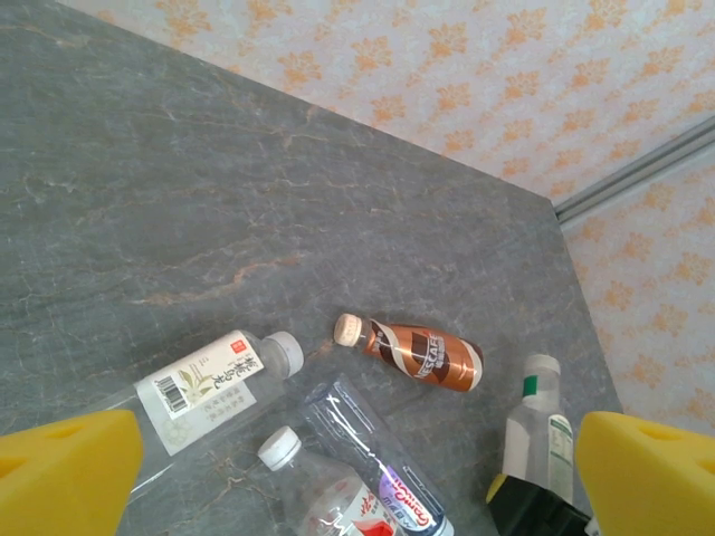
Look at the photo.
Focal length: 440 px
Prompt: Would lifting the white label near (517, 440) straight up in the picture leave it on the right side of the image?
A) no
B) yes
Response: B

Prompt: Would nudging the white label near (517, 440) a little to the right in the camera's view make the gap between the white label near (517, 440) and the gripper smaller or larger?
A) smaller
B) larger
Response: B

